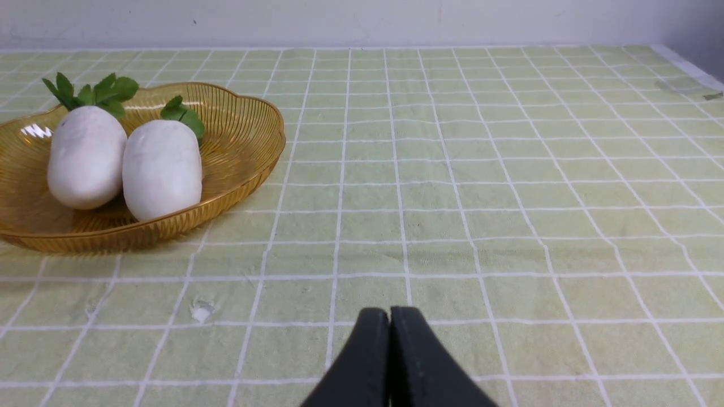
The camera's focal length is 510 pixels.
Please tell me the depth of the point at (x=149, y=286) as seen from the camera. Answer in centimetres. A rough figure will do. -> 34
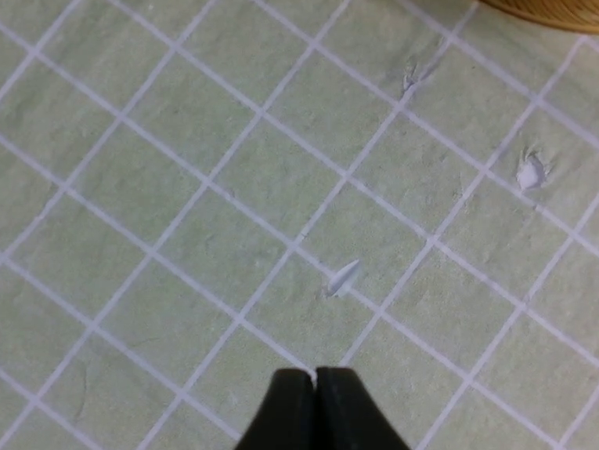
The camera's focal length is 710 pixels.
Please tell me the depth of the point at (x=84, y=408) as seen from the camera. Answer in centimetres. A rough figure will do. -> 30
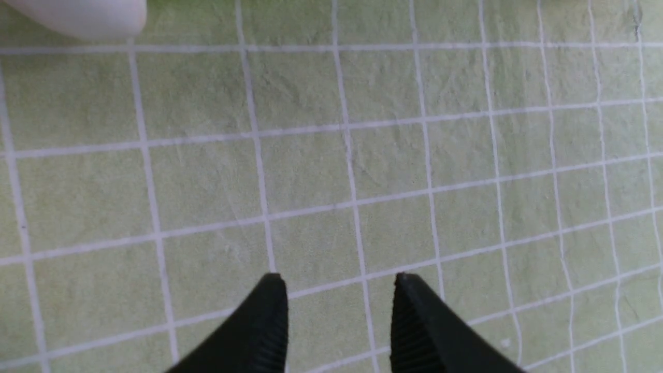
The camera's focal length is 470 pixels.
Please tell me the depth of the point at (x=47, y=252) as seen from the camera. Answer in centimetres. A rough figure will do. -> 19
